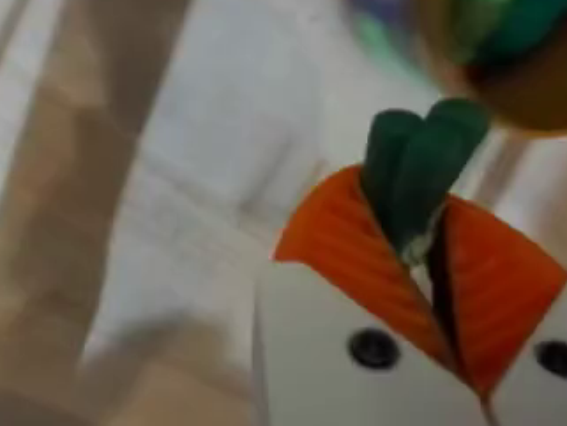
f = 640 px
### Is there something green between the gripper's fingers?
Yes, a green object is between the fingers.

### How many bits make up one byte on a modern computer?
Eight bits

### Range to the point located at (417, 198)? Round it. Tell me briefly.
About 15 cm from the camera.

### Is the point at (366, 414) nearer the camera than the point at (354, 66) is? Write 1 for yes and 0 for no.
1

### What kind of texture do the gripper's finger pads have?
Ridged, with parallel lines

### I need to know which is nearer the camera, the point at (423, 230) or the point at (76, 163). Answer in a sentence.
The point at (423, 230) sits closer.

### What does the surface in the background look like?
Brown with whitish areas

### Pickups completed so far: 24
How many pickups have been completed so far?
24 pickups

